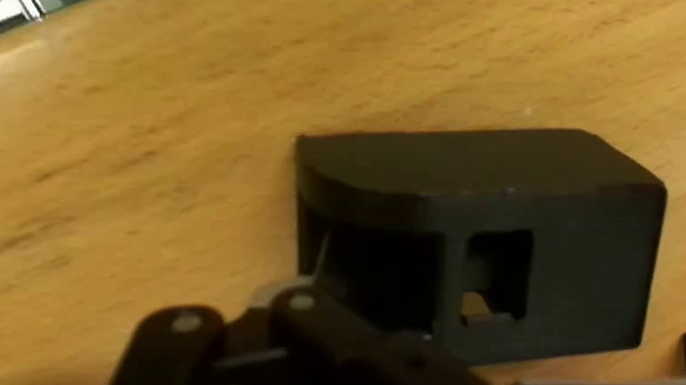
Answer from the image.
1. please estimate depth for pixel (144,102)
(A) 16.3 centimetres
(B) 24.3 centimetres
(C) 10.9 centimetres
(A) 16.3 centimetres
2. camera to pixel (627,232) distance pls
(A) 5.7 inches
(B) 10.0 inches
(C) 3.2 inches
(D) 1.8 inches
(A) 5.7 inches
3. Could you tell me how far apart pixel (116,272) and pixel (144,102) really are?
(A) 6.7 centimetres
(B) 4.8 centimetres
(B) 4.8 centimetres
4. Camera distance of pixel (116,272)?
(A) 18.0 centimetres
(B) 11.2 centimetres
(A) 18.0 centimetres
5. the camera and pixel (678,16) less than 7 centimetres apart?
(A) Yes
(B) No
(B) No
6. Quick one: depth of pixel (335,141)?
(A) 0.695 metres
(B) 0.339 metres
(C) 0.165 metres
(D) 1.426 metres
(C) 0.165 metres
